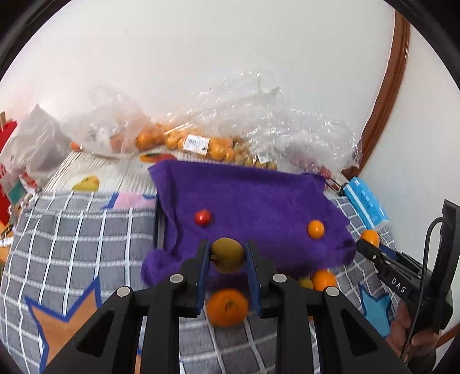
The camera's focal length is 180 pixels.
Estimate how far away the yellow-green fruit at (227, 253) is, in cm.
12.2
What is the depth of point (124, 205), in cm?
23.6
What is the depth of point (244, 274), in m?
0.178
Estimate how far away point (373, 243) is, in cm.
16.6
